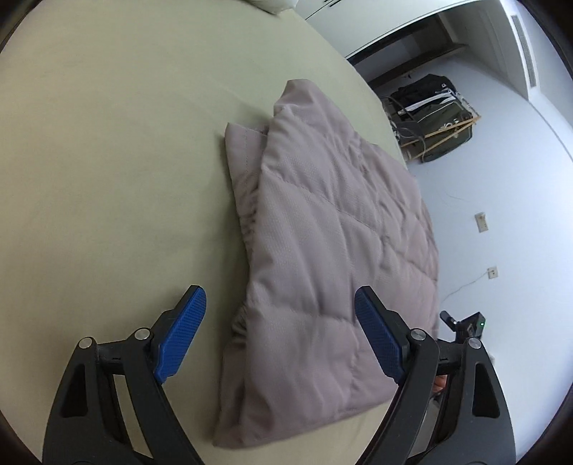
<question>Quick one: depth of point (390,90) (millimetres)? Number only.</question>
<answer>2102</answer>
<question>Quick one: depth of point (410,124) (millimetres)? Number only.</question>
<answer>1812</answer>
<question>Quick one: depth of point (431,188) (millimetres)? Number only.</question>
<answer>1864</answer>
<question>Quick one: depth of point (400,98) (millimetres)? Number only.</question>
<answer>1903</answer>
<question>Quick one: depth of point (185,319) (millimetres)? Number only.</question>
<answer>88</answer>
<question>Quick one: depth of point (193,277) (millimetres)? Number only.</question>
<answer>139</answer>
